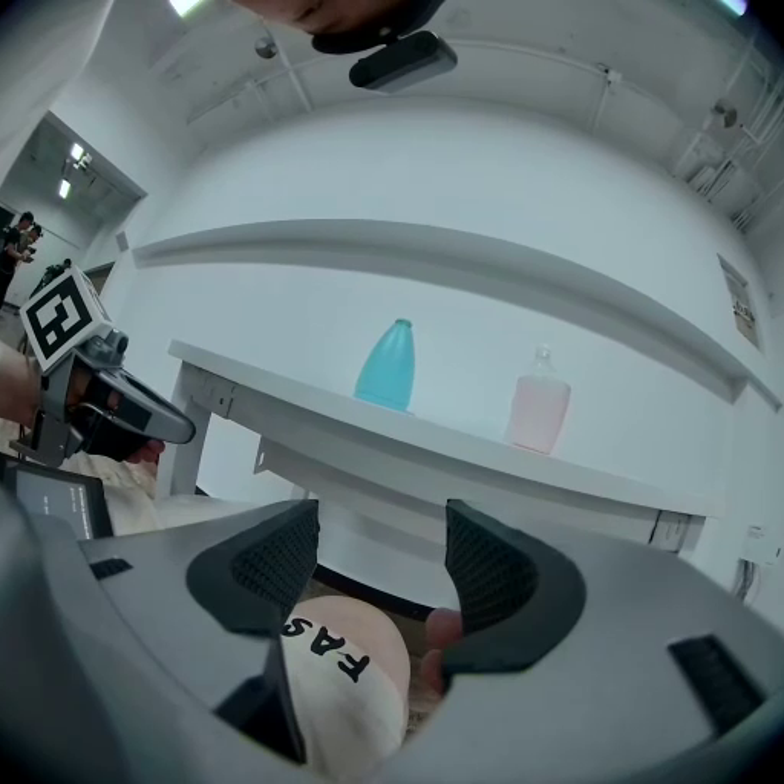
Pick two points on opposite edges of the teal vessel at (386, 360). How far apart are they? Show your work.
Physical span ≈ 6.8 cm
Edge pixels: (368, 356), (414, 368)
Apparent span = √((414 - 368)² + (368 - 356)²) = 48 px
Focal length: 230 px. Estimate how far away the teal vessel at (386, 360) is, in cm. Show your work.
Depth = focal length · physical span / apparent span = 230 · 6.8 / 48 = 32.6 cm
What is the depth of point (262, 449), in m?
0.29
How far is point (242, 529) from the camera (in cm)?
5.7
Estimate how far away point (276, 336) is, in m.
1.00
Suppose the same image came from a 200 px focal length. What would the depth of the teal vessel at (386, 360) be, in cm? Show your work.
Depth = focal length · physical span / apparent span = 200 · 6.8 / 48 = 28.3 cm
